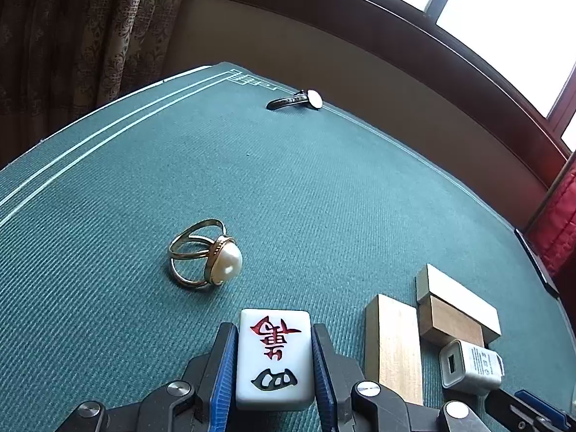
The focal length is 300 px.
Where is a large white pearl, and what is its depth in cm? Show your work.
Position in the image: (227, 264)
Edges: (217, 284), (237, 246)
Apparent span = √((237 − 217)² + (284 − 246)²) = 43 px
True span ≈ 2.0 cm
Depth = focal length × true span / apparent span = 300 × 2.0 / 43 = 14.0 cm
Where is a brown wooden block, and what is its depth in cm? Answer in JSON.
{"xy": [442, 323], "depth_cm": 16.9}
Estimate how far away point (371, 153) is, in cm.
36.1
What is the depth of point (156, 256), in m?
0.146
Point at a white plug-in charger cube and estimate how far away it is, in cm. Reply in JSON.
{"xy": [469, 368], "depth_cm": 14.0}
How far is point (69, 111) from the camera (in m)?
0.589
